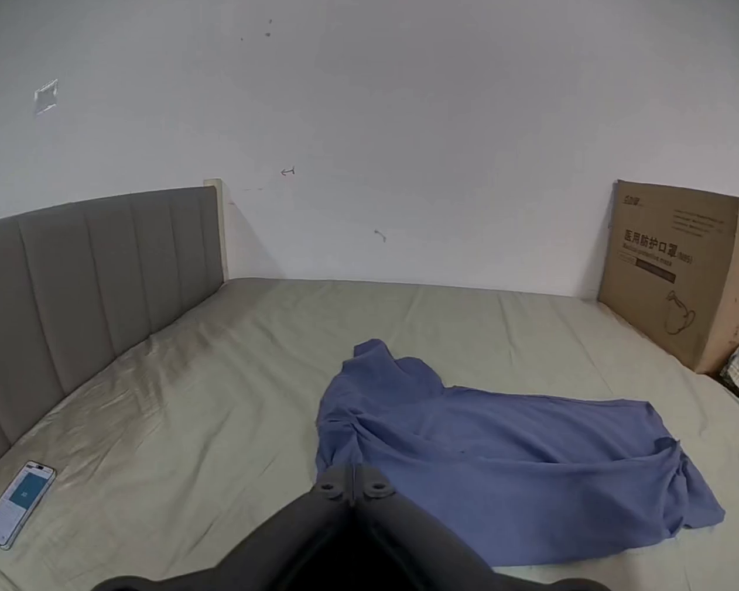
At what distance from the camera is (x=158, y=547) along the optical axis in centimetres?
23.1

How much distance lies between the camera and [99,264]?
55.1cm

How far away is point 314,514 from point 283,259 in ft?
3.96

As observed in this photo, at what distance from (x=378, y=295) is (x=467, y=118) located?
27.37 inches

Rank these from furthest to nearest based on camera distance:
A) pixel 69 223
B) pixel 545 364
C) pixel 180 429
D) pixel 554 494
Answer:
pixel 545 364, pixel 69 223, pixel 180 429, pixel 554 494

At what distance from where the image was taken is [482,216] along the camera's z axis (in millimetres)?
1144

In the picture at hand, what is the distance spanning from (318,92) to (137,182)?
83.3 centimetres

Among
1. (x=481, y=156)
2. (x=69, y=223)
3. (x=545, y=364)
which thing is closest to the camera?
(x=69, y=223)

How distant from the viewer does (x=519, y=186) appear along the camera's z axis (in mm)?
1099

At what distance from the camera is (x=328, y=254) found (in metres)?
1.21

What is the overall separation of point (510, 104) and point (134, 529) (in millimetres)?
1431

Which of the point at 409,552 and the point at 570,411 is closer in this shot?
the point at 409,552

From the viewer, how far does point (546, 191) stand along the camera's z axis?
1096 millimetres

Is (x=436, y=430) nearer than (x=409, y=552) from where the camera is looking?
No

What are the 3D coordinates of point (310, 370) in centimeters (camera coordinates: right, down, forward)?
(-11.2, 14.1, 60.7)

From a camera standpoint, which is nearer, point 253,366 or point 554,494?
point 554,494

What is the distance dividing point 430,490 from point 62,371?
0.67 meters

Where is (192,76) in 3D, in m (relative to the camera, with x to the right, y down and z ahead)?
(-0.665, -0.870, 0.997)

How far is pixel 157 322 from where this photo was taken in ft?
2.49

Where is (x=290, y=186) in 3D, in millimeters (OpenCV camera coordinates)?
(-278, -397, 1138)

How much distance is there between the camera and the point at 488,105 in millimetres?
1008

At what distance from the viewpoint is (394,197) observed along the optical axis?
44.84 inches

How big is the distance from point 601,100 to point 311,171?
115.4 cm
